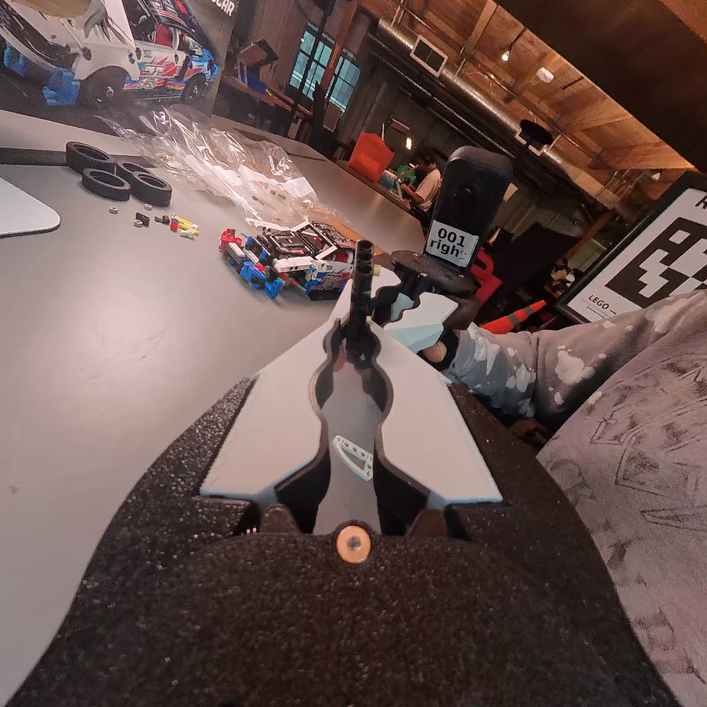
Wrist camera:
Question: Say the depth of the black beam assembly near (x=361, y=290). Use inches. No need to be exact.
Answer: About 5 inches

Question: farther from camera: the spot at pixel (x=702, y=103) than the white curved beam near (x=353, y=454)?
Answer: Yes

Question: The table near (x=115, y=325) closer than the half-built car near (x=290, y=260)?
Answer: Yes

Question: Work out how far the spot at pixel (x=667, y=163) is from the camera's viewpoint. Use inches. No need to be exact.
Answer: About 162 inches

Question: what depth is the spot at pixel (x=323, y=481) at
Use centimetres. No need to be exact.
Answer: About 7 centimetres

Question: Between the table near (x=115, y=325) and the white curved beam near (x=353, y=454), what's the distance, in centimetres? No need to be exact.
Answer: About 21 centimetres

